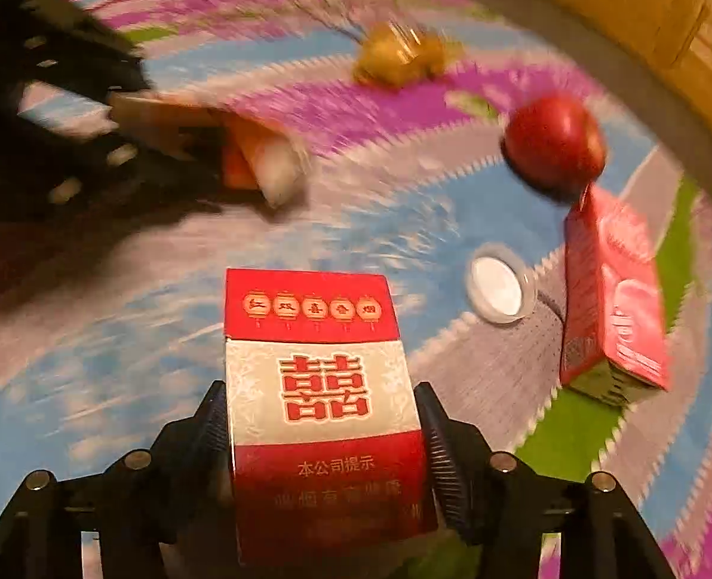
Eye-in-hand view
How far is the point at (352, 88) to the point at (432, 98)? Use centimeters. 7.3 cm.
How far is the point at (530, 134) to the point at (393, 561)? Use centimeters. 27.0 cm.
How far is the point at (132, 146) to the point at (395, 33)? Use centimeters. 24.4 cm.
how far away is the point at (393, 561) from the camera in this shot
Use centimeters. 11.6 cm.
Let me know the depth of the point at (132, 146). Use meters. 0.143 m.
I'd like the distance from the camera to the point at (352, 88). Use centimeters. 27.1 cm.
